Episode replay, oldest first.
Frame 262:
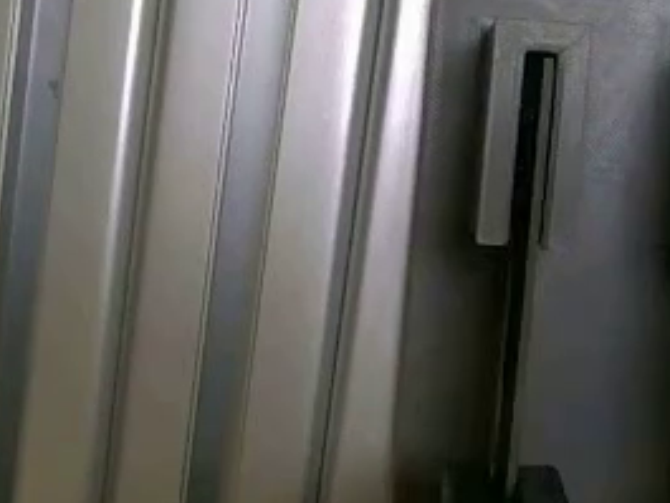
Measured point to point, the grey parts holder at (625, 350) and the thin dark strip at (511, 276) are 1.1in apart.
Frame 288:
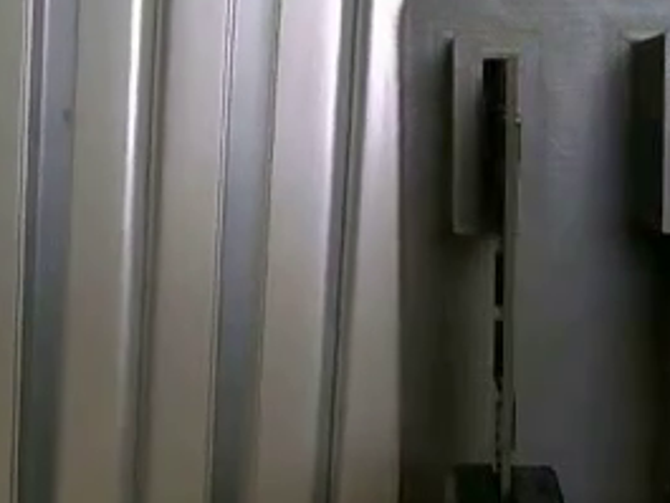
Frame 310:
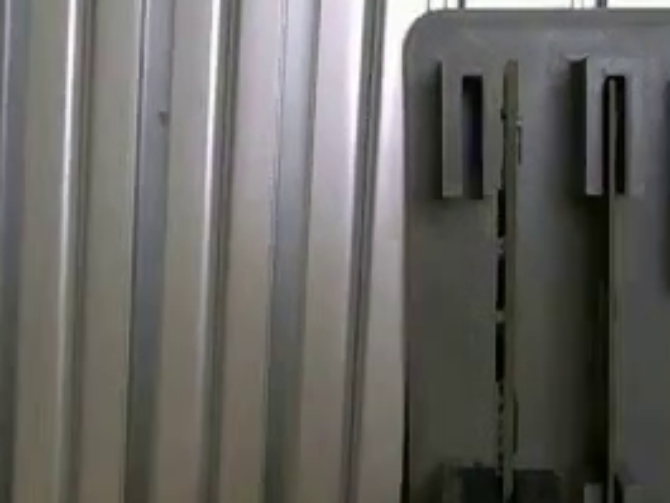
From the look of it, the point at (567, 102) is 10.4in from the camera.
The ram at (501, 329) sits 10.7in from the camera.
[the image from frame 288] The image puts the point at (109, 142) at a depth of 8.0in.
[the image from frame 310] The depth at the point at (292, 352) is 11.2in.
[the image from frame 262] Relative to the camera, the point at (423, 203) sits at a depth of 6.9in.
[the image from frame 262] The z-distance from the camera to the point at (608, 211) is 6.7in.
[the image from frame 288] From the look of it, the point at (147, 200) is 8.1in from the camera.
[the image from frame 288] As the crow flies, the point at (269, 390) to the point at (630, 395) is 2.8in.
